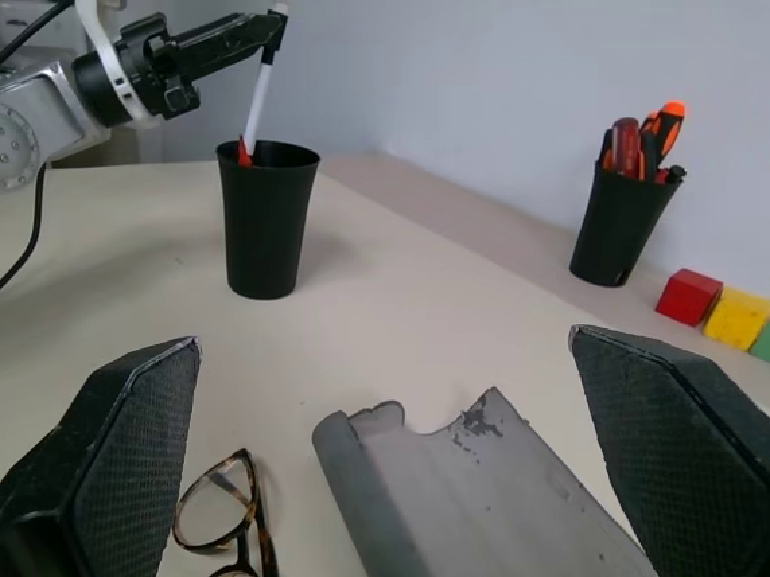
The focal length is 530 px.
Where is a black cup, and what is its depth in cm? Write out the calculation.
Pixel: (606, 232)
Edge pixels: (609, 285), (637, 181)
Size in pixels = √((637 − 609)² + (285 − 181)²) = 108 px
True size ≈ 11.0 cm
Depth = focal length × true size / size in pixels = 530 × 11.0 / 108 = 54.0 cm
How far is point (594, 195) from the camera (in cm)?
52.1
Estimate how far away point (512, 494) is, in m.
0.293
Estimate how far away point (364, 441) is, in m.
0.315
